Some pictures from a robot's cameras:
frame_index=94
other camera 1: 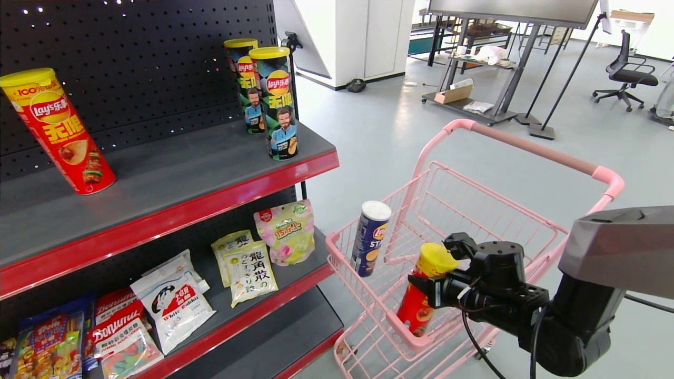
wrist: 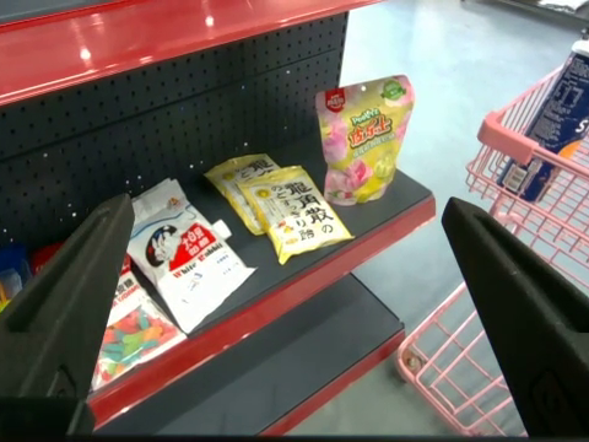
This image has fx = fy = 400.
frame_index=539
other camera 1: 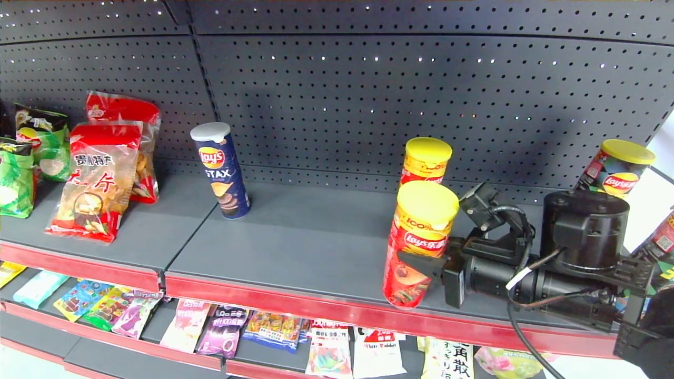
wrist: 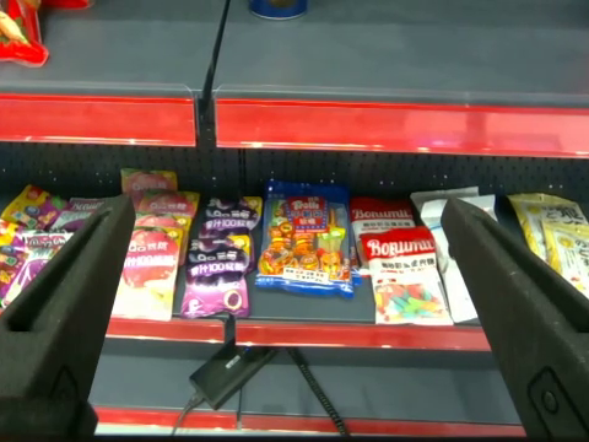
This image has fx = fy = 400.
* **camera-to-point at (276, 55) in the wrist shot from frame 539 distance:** 15.3 in
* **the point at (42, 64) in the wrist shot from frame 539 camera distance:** 14.2 in
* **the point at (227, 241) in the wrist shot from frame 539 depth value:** 28.3 in
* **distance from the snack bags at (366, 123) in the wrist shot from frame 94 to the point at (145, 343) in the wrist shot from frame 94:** 18.3 in
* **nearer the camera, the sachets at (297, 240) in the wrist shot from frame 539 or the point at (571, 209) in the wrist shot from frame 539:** the sachets at (297, 240) in the wrist shot from frame 539
